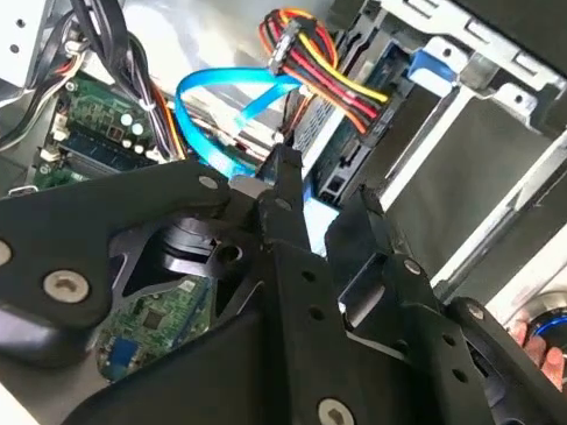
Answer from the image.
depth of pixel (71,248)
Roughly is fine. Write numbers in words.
seven centimetres

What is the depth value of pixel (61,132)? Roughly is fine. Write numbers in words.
thirty-two centimetres

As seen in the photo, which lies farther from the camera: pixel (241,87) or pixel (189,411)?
pixel (241,87)

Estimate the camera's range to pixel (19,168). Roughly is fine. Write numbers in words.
thirty-six centimetres

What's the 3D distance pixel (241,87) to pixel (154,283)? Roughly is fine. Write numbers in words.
twenty-six centimetres

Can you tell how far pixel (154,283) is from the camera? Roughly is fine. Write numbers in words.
ten centimetres

